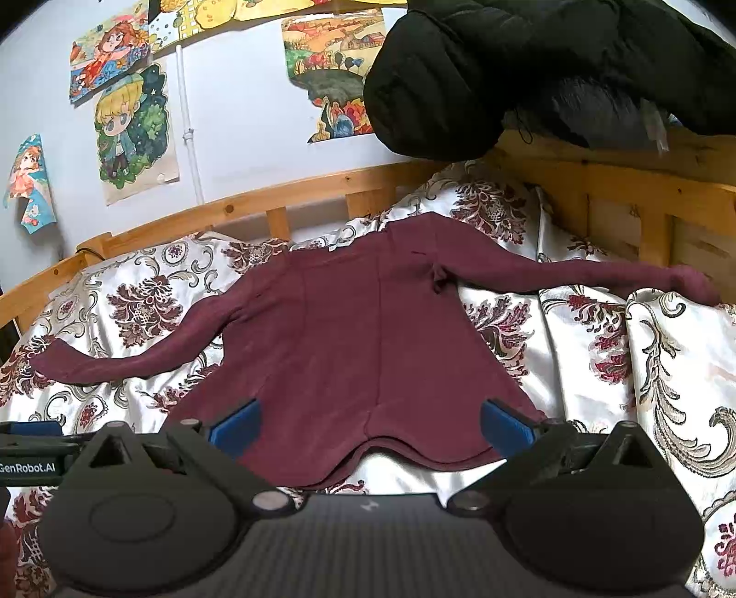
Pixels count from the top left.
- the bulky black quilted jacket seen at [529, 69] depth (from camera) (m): 0.342
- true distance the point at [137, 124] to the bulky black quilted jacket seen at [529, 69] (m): 0.926
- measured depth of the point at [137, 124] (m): 0.645
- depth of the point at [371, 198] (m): 0.769
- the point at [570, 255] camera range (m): 0.439
